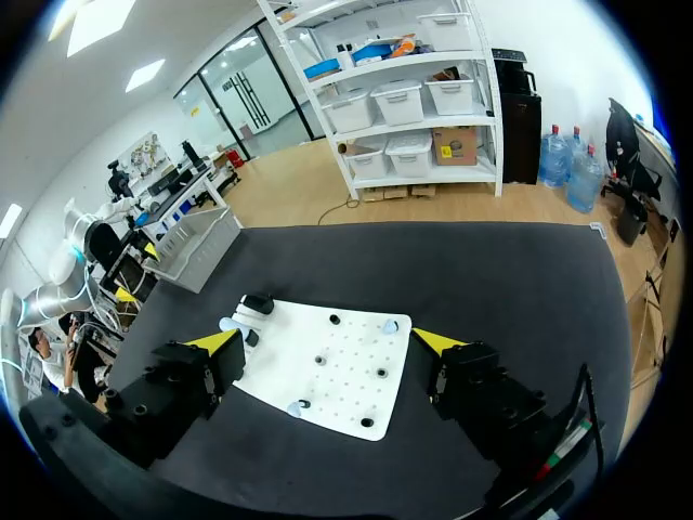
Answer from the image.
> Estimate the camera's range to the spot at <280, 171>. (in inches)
116.6 in
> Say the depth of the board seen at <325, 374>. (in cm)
25.4 cm
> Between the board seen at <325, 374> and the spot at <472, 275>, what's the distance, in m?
0.232 m
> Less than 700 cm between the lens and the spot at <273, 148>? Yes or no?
yes
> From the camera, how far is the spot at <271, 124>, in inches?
134.7 in
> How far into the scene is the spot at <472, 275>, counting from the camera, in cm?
27.0 cm
